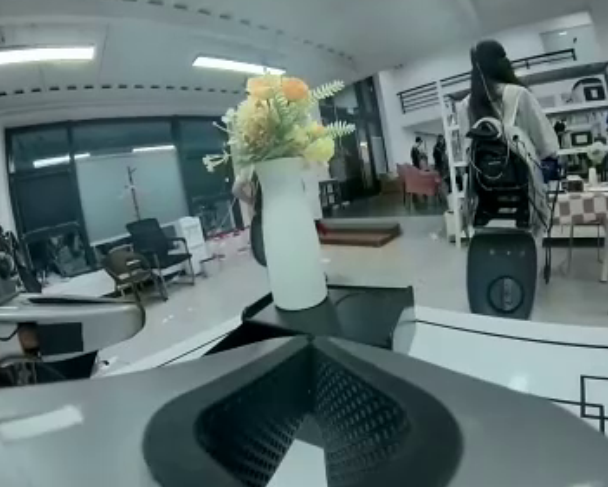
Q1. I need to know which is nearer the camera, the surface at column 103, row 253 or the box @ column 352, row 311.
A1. the box @ column 352, row 311

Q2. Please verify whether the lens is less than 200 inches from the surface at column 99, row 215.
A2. yes

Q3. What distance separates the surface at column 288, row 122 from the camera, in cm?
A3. 31.9 centimetres

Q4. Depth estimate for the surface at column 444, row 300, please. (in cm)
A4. 195.5 centimetres

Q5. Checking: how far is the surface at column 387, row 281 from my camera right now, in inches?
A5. 98.4 inches

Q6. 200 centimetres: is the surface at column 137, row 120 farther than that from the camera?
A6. yes

